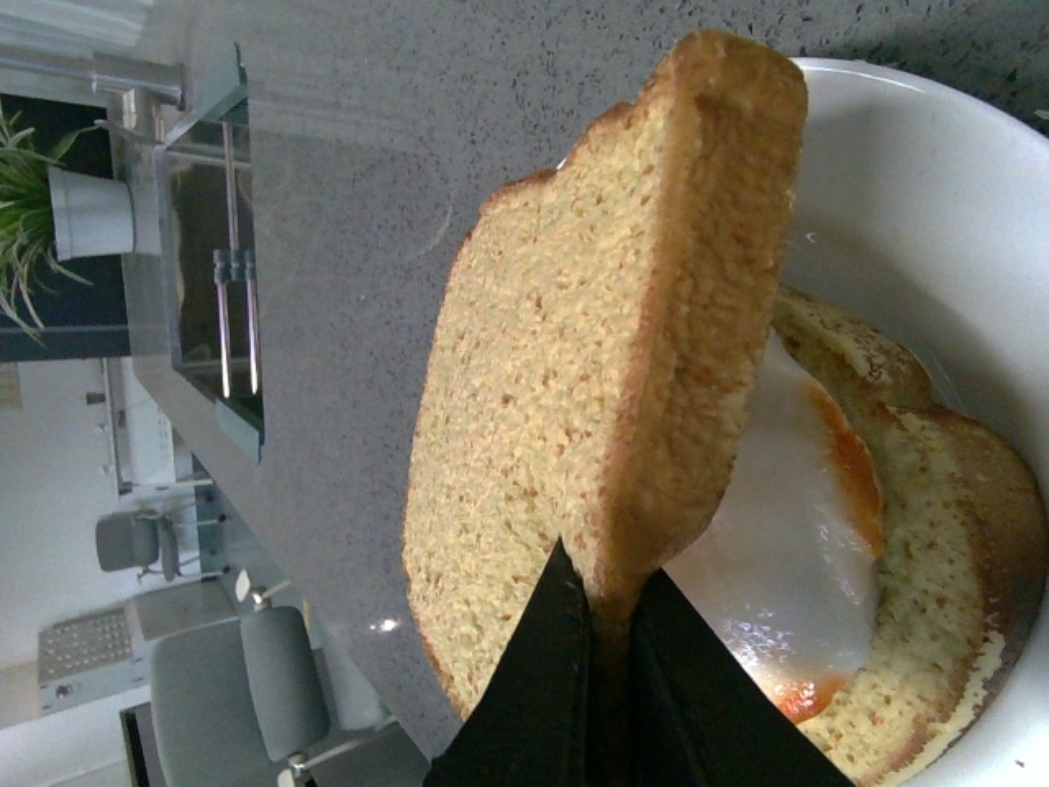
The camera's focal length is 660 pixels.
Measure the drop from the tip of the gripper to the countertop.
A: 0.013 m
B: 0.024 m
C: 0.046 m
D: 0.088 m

D

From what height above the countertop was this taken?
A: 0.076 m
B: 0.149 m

B

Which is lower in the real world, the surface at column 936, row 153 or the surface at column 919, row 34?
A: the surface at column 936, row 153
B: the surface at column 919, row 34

B

